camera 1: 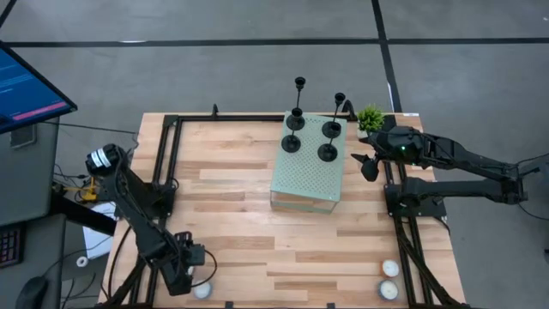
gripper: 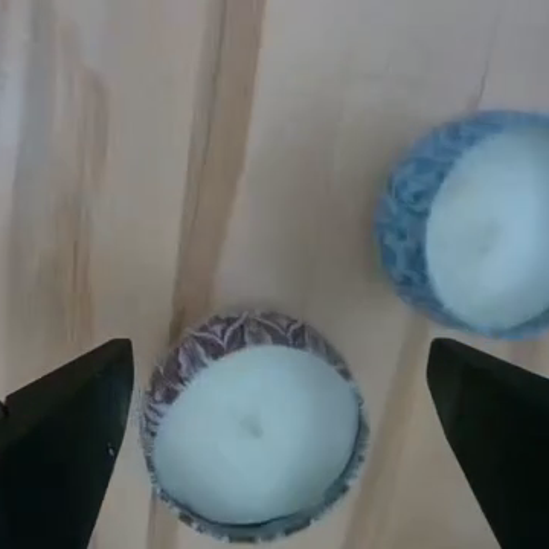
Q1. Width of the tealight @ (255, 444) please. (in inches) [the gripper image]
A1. 2.6 inches

